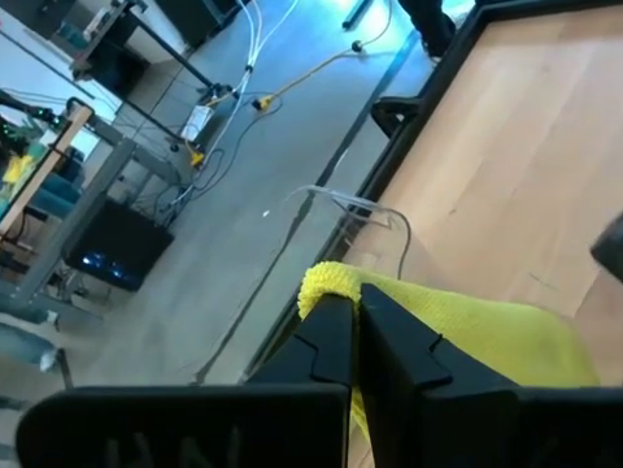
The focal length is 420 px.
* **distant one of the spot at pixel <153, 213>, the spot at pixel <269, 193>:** The spot at pixel <153, 213>.
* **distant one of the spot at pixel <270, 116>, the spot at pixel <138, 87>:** The spot at pixel <138, 87>.
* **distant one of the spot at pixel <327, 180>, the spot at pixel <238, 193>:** The spot at pixel <238, 193>.
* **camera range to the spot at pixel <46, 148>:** 2.61 m.
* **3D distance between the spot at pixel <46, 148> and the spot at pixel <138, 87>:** 1.35 m.
